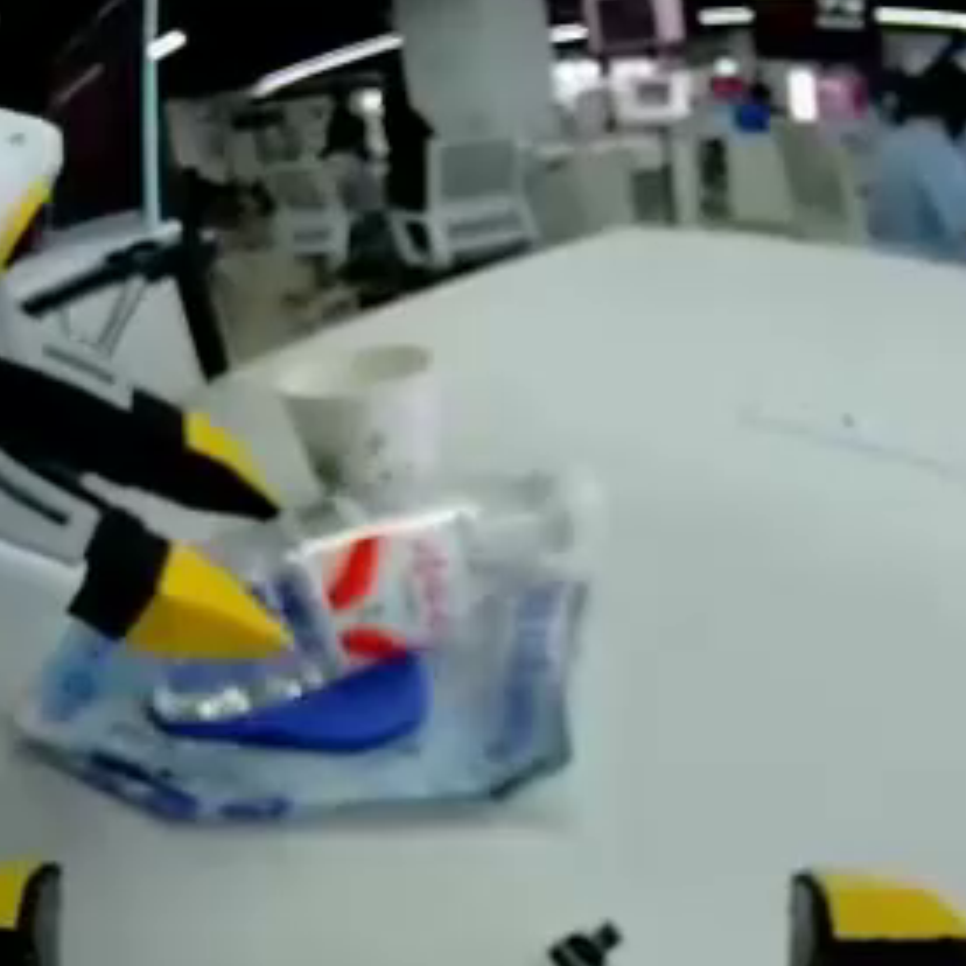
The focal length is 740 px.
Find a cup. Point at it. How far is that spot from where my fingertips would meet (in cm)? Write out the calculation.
Where the fingertips would meet: at (473, 852), depth ≈ 12.8 cm
Cup: at (365, 407), depth ≈ 30.3 cm
Forward = object depth - fingertip depth = 30.3 - 12.8 = 17.5 cm
Right of the fingertips ≈ -3.0 cm
Down from the fingertips ≈ -11.4 cm
Distance = √(forward² + right² + down²) = √(17.5² + (-3.0)² + (-11.4)²) = 21.1 cm
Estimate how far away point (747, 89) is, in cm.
385.6
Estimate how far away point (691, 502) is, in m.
0.34
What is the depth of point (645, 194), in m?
3.28
